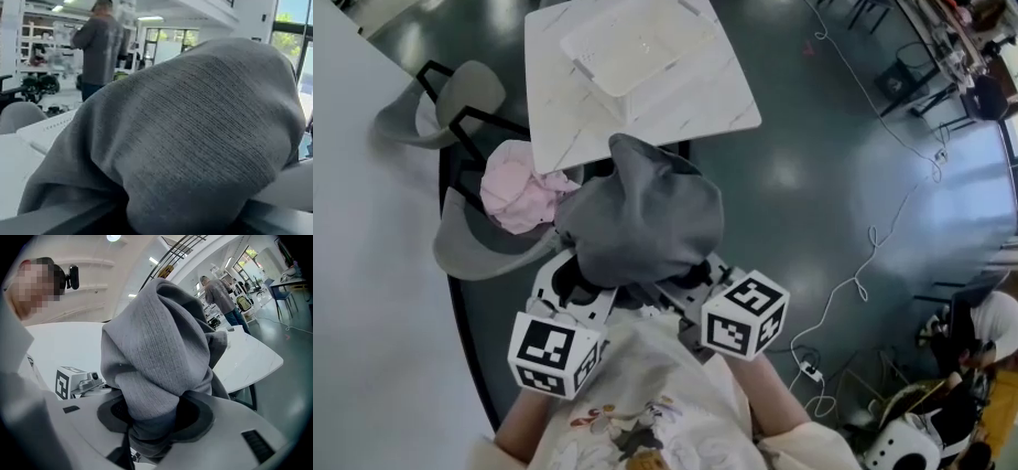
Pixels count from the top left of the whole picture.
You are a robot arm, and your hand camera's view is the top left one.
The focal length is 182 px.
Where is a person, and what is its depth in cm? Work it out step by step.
Pixel: (100, 44)
Edge pixels: (77, 49), (119, 49)
Apparent span = 119 - 77 = 42 px
True span ~ 39.5 cm
Distance = focal length * true span / apparent span = 182 * 39.5 / 42 = 171.2 cm
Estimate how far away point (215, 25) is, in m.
5.652
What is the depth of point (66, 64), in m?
2.632
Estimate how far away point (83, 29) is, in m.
1.567
